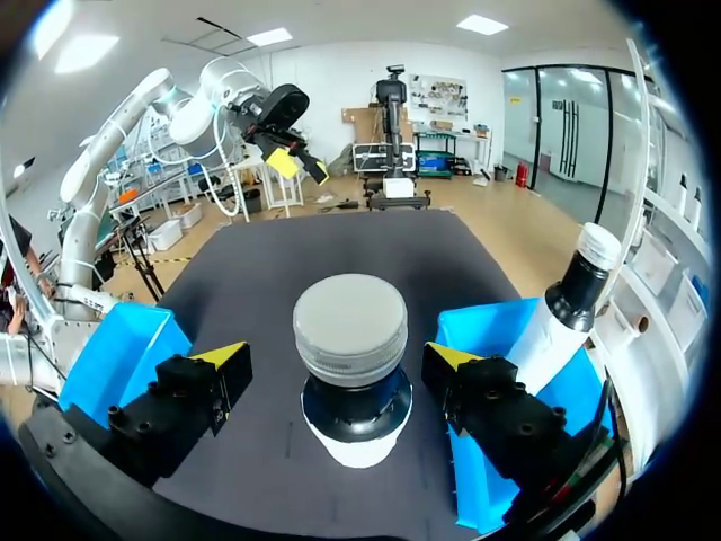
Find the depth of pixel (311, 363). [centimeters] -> 7.3 centimeters
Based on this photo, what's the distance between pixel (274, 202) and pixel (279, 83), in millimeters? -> 2290 millimeters
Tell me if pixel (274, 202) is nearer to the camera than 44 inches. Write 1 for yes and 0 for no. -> 0
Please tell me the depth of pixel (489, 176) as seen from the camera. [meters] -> 3.189 meters
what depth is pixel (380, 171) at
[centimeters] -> 325.9 centimeters
